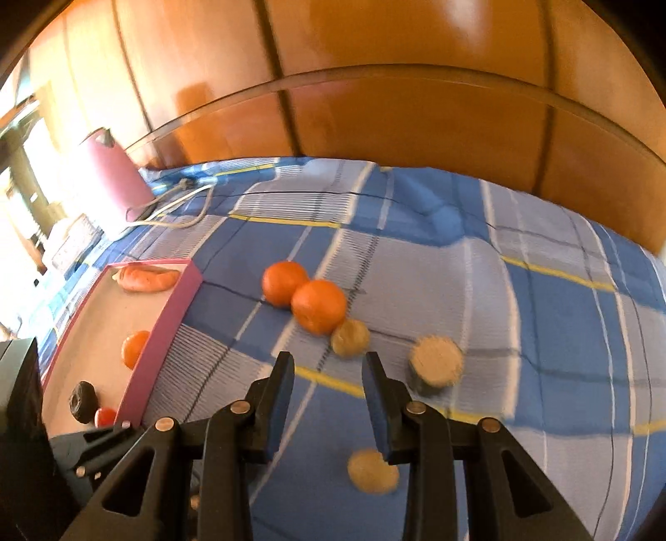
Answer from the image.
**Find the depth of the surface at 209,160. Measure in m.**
It's roughly 0.448 meters from the lens.

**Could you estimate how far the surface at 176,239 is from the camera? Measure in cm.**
Depth: 32.7 centimeters.

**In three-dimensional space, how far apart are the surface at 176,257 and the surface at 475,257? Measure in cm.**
34.3 centimeters or so.

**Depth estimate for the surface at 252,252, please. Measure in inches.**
The camera is 10.8 inches from the surface at 252,252.

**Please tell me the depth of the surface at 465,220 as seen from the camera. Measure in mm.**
218 millimeters from the camera.

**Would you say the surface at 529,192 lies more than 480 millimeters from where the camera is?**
No

